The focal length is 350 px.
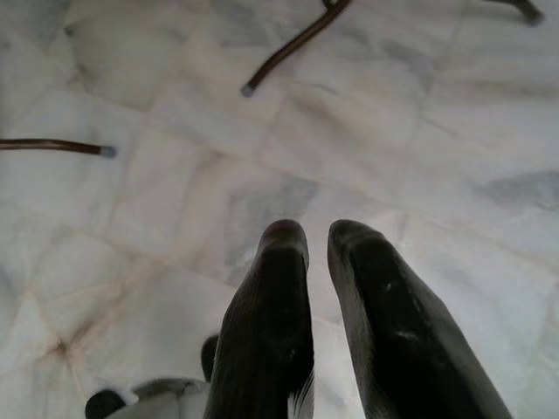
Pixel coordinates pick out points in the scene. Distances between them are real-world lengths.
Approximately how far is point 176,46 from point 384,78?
51.6 cm

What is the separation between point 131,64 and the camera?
2.877 ft

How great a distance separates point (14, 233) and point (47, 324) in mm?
226

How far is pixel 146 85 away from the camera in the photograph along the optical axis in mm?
861

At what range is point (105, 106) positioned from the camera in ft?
2.815

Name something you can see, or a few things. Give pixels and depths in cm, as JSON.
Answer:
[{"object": "floor", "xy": [418, 157], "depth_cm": 72.8}]

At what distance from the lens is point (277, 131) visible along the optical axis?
77.2 centimetres

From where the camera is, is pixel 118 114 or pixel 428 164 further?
pixel 118 114

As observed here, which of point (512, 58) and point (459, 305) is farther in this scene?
point (512, 58)

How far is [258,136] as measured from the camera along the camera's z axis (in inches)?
30.44

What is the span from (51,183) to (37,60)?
13.77 inches

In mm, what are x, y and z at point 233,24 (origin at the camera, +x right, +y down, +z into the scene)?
(-123, -463, 878)

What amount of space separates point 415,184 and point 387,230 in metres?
0.111

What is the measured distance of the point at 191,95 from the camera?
0.841 meters

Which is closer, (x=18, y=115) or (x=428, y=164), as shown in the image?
(x=428, y=164)

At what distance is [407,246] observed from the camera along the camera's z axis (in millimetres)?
679

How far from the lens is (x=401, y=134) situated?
74.9cm

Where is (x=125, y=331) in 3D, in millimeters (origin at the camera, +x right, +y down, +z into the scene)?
(-306, 239, 683)
